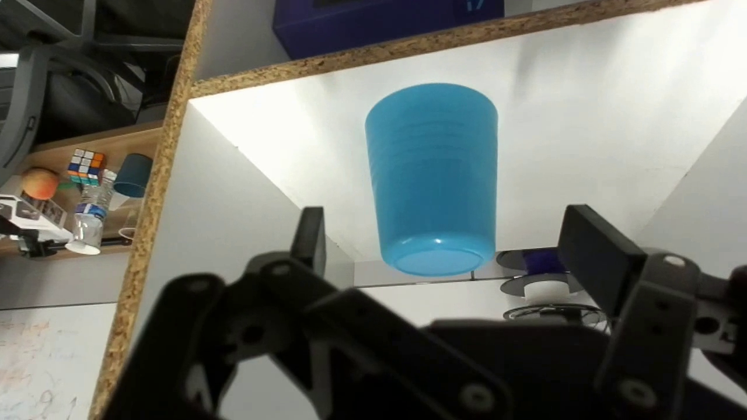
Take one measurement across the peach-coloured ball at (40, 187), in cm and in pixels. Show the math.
Real size: about 7.2 cm
Opposite edges: (40, 168), (40, 200)
Size in pixels = 200 - 168 = 32 px
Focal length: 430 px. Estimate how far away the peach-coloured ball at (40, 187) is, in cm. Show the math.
Depth = focal length * real size / size in pixels = 430 * 7.2 / 32 = 96.8 cm
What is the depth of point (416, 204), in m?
0.21
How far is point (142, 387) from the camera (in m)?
0.07
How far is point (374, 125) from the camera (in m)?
0.24
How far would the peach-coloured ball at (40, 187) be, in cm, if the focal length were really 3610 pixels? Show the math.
Depth = focal length * real size / size in pixels = 3610 * 7.2 / 32 = 812.2 cm
